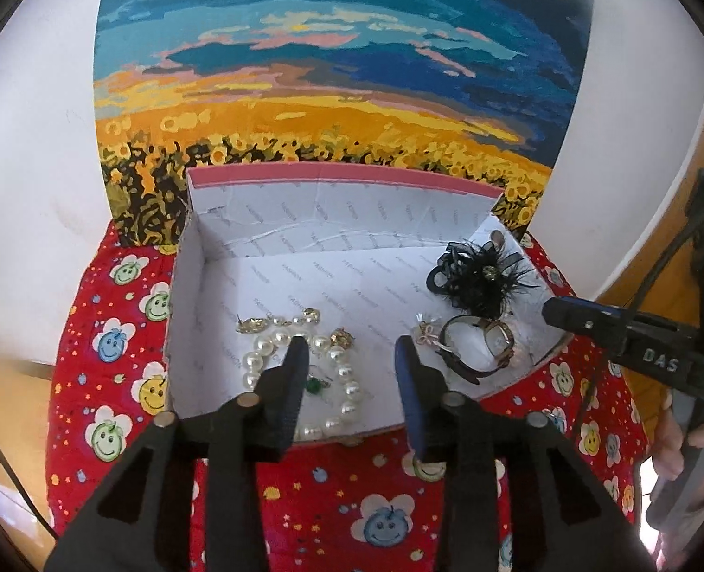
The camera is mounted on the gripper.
the red smiley cloth at pixel (x=122, y=351) depth from viewpoint: 15.2 centimeters
direct distance the red smiley cloth at pixel (x=122, y=351)–the spot at (x=325, y=150): 22.4 centimeters
depth reading for the spot at (x=325, y=150): 21.3 centimeters
depth at the spot at (x=147, y=158): 17.0 centimeters
the spot at (x=186, y=334) observed depth: 15.4 centimeters
direct distance the spot at (x=406, y=39)–the spot at (x=355, y=458): 29.7 centimeters
camera depth of the spot at (x=310, y=238): 24.3 centimeters
